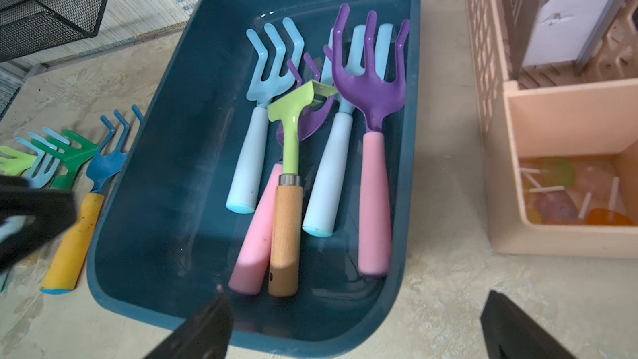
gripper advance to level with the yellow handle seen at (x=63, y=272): 6in
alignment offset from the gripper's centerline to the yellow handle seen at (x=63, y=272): left by 13in, down by 6in
